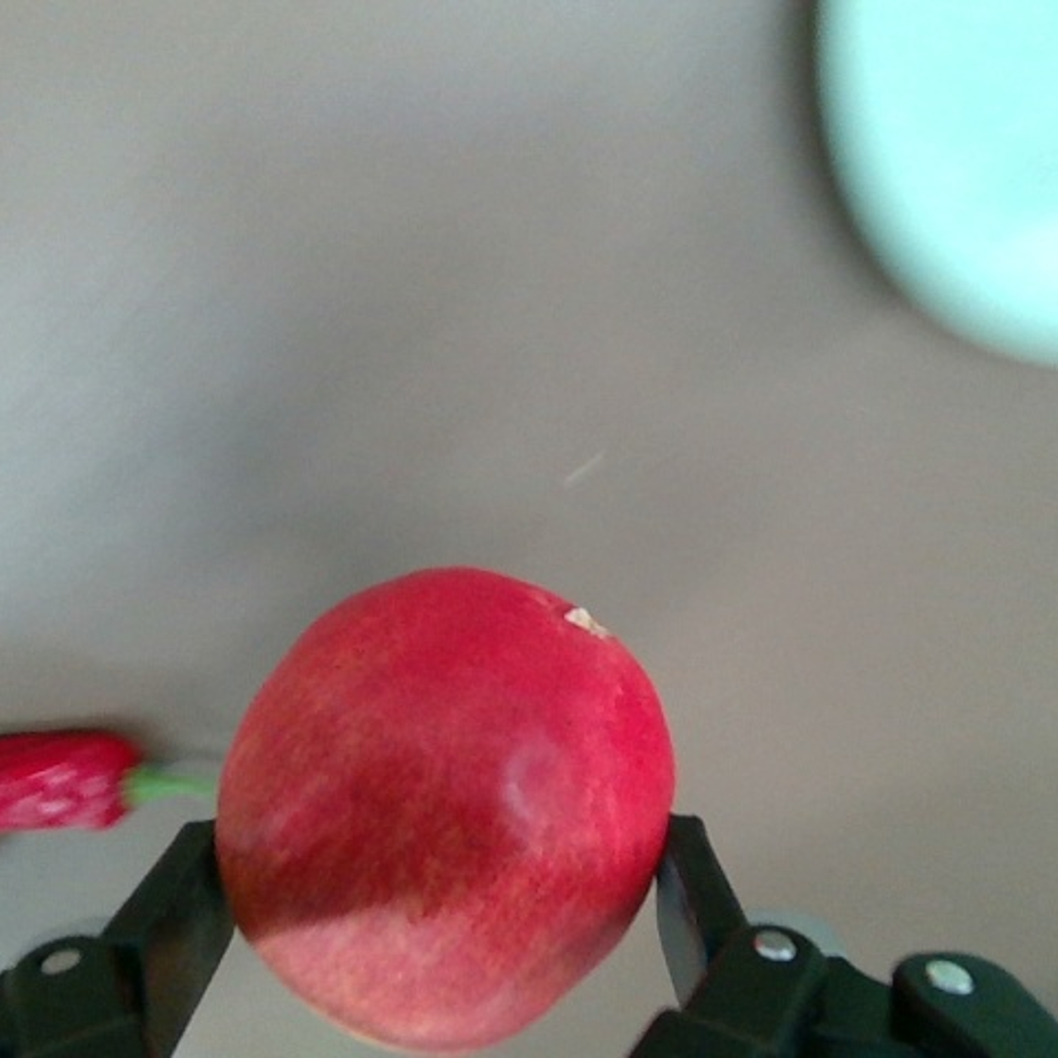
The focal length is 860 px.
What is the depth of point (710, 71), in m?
0.251
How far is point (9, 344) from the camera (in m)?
0.298
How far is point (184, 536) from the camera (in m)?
0.336
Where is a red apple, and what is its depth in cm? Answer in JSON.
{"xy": [446, 783], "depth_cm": 11.7}
